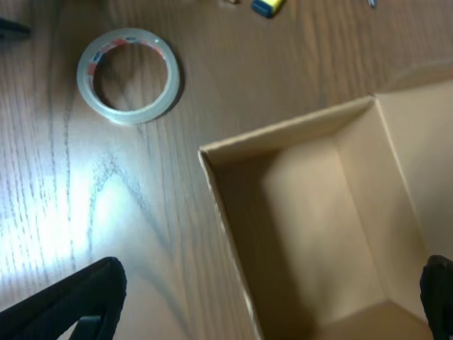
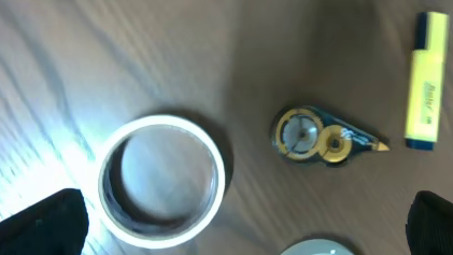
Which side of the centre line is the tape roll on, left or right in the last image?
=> left
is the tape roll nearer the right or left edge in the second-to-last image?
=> left
